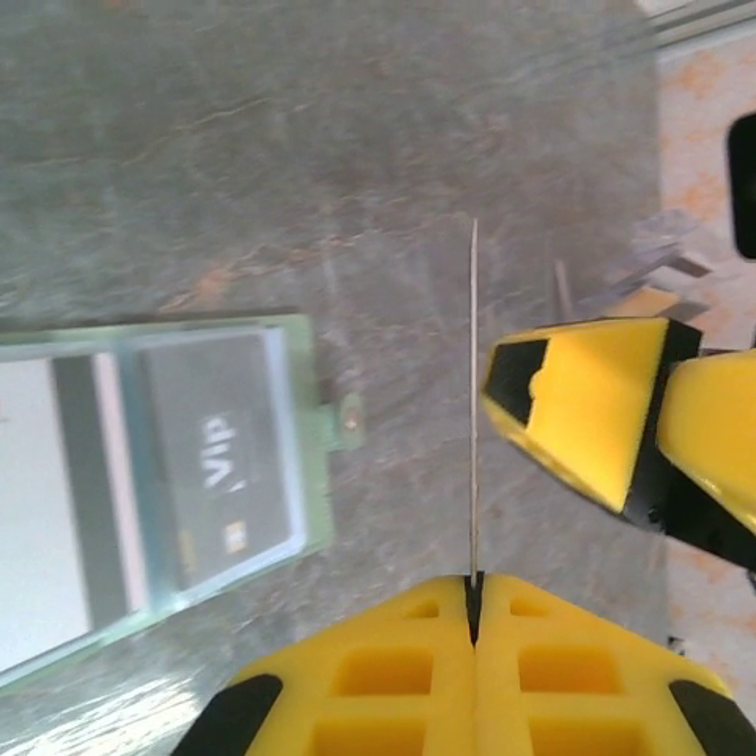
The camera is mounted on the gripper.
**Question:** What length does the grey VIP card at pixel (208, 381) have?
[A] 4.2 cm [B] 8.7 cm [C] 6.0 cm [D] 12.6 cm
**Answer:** [B]

